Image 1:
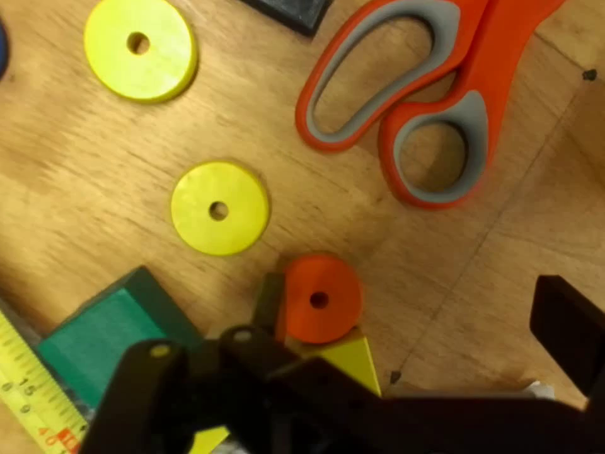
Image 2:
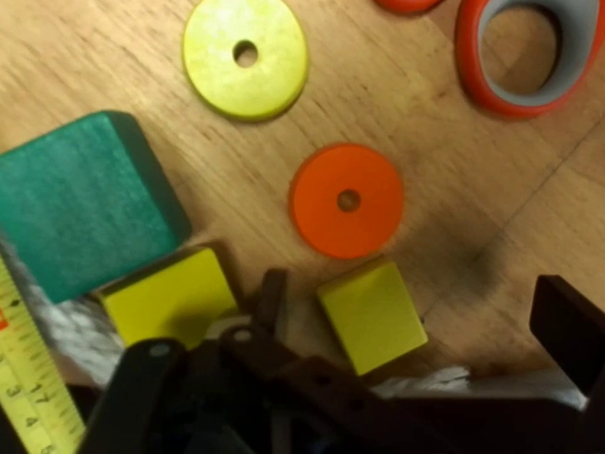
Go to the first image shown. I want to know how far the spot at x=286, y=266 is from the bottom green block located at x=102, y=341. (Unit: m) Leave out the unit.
0.072
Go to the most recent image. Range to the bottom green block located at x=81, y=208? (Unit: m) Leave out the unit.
0.121
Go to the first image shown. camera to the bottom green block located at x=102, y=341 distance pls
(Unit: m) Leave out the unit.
0.162
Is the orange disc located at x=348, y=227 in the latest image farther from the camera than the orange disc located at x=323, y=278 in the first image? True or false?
False
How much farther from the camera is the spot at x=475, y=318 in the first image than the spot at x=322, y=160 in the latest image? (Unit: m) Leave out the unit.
0.062
